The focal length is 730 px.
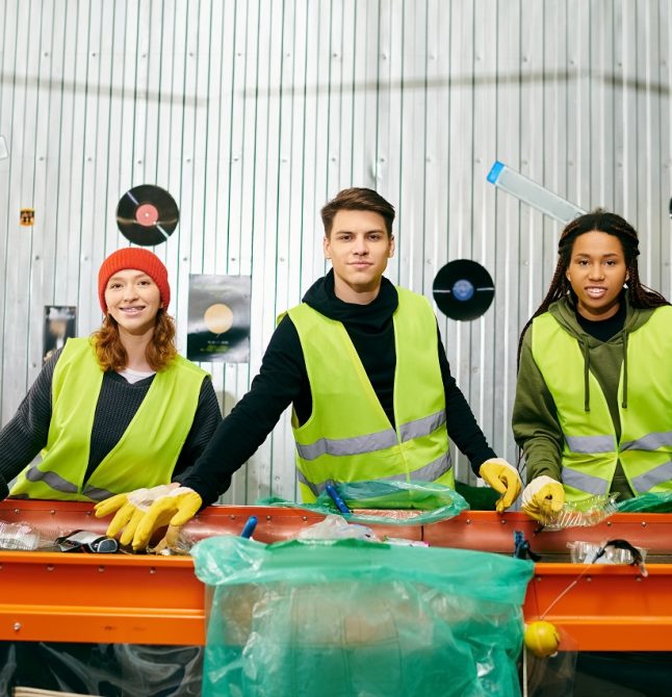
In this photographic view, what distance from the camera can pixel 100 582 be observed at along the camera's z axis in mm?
1247

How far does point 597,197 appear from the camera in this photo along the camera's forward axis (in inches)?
138

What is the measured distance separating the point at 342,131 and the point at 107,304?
1703 mm

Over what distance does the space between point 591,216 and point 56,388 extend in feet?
5.76

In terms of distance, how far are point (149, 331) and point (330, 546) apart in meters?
1.45

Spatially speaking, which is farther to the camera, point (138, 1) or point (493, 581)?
point (138, 1)

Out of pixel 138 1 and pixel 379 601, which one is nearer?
pixel 379 601

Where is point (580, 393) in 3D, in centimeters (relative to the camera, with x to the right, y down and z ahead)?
(73, 13, 216)

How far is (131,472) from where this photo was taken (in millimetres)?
2260

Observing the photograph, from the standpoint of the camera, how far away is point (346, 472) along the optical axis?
2125 millimetres

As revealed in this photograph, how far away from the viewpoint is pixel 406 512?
1769 mm

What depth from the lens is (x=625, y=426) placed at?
6.97 feet

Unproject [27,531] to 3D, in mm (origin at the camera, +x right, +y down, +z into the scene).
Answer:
(-757, 448, 1785)

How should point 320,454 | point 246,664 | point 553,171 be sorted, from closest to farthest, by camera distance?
point 246,664
point 320,454
point 553,171

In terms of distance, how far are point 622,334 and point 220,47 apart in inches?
97.0

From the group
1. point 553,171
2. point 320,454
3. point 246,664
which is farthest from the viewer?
point 553,171

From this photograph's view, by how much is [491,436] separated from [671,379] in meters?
1.40

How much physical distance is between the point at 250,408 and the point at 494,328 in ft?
6.35

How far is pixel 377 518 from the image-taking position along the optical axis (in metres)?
1.68

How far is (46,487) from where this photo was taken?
2283 millimetres

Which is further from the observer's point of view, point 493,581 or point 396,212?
point 396,212

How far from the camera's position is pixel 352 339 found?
2.13 meters

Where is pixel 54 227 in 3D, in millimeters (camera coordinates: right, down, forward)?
(-1360, -586, 3518)
